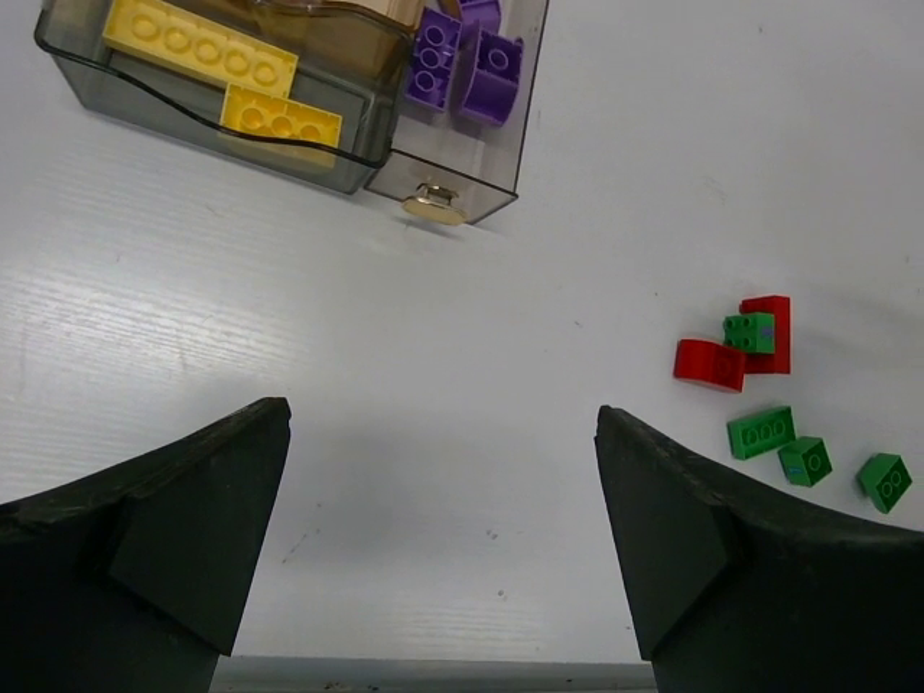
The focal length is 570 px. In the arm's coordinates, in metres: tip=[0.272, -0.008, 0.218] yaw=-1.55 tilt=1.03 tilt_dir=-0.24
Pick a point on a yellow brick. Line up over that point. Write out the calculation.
Yellow brick: pixel (149, 29)
Spot straight below the gripper: (315, 409)
Error right in the image ≈ -0.100 m
Error up in the image ≈ 0.204 m
Image right, in the arm's axes = (cos(yaw), sin(yaw)) = (cos(-1.55), sin(-1.55)) = (0.021, -1.000)
Image up, in the arm's axes = (-sin(yaw), cos(yaw)) = (1.000, 0.021)
Move = error right · image right + error up · image up = -0.100 · (0.021, -1.000) + 0.204 · (1.000, 0.021) = (0.202, 0.104) m
Target = tip + move = (0.272, -0.008) + (0.202, 0.104) = (0.474, 0.096) m
Distance to move = √(0.202² + 0.104²) = 0.227 m
Lined up to begin with (within 0.02 m)? 0.227 ≥ 0.02, so no
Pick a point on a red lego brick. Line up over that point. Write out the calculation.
Red lego brick: pixel (711, 364)
Spot straight below the gripper: (315, 409)
Error right in the image ≈ 0.291 m
Error up in the image ≈ 0.037 m
Image right, in the arm's axes = (cos(yaw), sin(yaw)) = (cos(-1.55), sin(-1.55)) = (0.021, -1.000)
Image up, in the arm's axes = (-sin(yaw), cos(yaw)) = (1.000, 0.021)
Move = error right · image right + error up · image up = 0.291 · (0.021, -1.000) + 0.037 · (1.000, 0.021) = (0.043, -0.290) m
Target = tip + move = (0.272, -0.008) + (0.043, -0.290) = (0.315, -0.298) m
Distance to move = √(0.043² + (-0.290)²) = 0.293 m
Lined up to begin with (within 0.02 m)? 0.293 ≥ 0.02, so no
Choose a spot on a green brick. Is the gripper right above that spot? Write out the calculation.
Green brick: pixel (765, 432)
Spot straight below the gripper: (315, 409)
Error right in the image ≈ 0.367 m
Error up in the image ≈ -0.016 m
Image right, in the arm's axes = (cos(yaw), sin(yaw)) = (cos(-1.55), sin(-1.55)) = (0.021, -1.000)
Image up, in the arm's axes = (-sin(yaw), cos(yaw)) = (1.000, 0.021)
Move = error right · image right + error up · image up = 0.367 · (0.021, -1.000) + (-0.016) · (1.000, 0.021) = (-0.008, -0.367) m
Target = tip + move = (0.272, -0.008) + (-0.008, -0.367) = (0.264, -0.375) m
Distance to move = √((-0.008)² + (-0.367)²) = 0.367 m
Lined up (within 0.02 m)? 0.367 ≥ 0.02, so no
